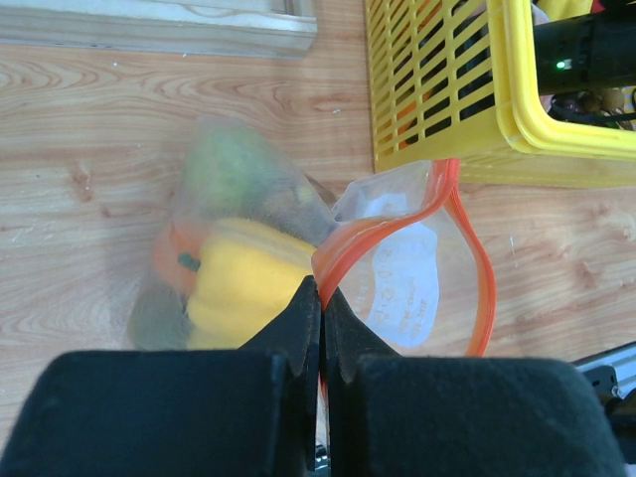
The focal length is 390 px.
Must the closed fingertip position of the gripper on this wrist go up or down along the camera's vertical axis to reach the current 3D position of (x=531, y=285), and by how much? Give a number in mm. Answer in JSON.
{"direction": "down", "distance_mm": 41}

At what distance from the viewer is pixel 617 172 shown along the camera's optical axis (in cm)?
40.3

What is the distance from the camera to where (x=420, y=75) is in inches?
12.97

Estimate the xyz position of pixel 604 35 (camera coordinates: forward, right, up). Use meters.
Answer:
(0.278, 0.203, 0.150)

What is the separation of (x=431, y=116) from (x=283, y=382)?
0.313 meters

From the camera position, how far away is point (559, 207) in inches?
21.72

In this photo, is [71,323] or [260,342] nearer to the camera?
[260,342]

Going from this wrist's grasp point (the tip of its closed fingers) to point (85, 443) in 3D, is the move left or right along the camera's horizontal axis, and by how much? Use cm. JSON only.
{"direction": "left", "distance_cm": 1.8}

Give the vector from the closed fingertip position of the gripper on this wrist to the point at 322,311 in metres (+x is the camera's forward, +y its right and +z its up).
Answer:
(-0.037, 0.000, -0.002)

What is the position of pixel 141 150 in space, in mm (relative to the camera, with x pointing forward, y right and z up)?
(360, -170, 85)

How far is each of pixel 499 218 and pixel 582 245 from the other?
0.162 m

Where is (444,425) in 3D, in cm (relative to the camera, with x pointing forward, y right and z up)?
(3.1, 1.0, -1.5)

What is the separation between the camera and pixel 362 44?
0.454 m

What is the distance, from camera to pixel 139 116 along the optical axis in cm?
36.2

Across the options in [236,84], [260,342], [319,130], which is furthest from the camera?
[319,130]

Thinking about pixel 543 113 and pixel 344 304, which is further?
pixel 543 113

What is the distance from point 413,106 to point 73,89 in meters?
0.306

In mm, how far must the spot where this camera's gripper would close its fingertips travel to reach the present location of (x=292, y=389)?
105

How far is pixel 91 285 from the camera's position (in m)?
0.337

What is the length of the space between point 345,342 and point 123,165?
1.113ft

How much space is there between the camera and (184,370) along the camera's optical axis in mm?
34

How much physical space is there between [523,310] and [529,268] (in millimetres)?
57

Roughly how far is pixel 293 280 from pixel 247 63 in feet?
0.920

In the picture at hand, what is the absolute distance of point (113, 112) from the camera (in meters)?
0.354

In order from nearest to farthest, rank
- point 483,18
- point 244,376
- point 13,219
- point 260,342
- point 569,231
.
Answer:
point 244,376, point 260,342, point 483,18, point 13,219, point 569,231

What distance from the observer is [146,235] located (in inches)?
14.00

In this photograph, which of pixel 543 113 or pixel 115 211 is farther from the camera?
pixel 115 211
